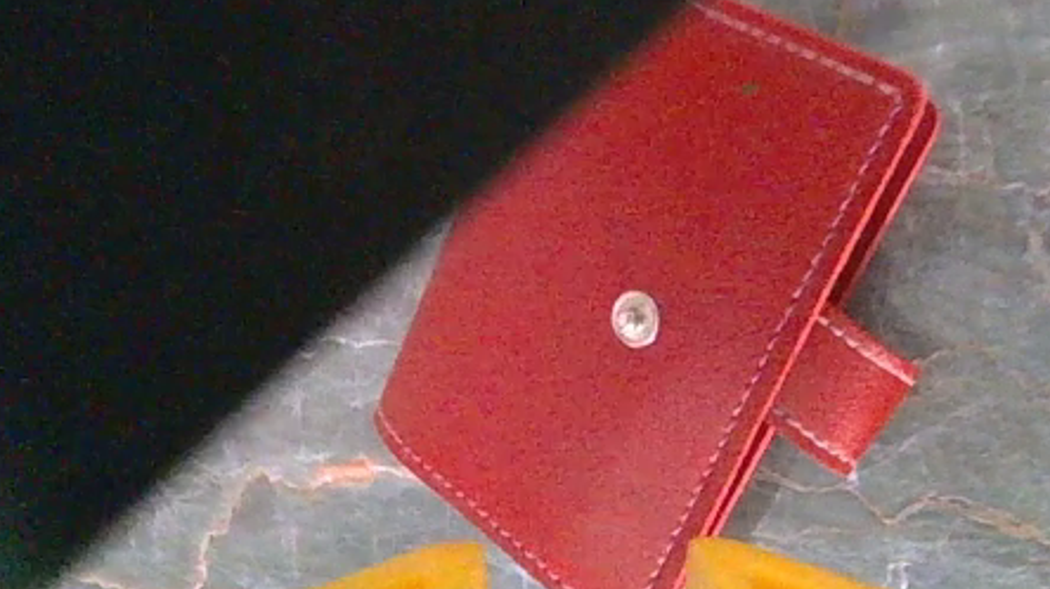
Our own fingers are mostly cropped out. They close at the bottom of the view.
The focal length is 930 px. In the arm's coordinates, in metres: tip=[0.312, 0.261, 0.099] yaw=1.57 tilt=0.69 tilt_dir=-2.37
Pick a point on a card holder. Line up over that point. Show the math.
Card holder: pixel (656, 313)
Spot straight below the gripper: (787, 454)
Gap right in the image ≈ -0.018 m
Gap up in the image ≈ 0.023 m
Image right, in the arm's axes = (cos(yaw), sin(yaw)) = (cos(1.57), sin(1.57)) = (0.001, 1.000)
Image up, in the arm's axes = (-sin(yaw), cos(yaw)) = (-1.000, 0.001)
Move = gap right × image right + gap up × image up = -0.018 × (0.001, 1.000) + 0.023 × (-1.000, 0.001) = (-0.023, -0.018) m
Goal = tip + move = (0.312, 0.261) + (-0.023, -0.018) = (0.289, 0.243) m
Distance to move = √((-0.023)² + (-0.018)²) = 0.029 m
Lined up already (within 0.02 m)? 0.029 ≥ 0.02, so no
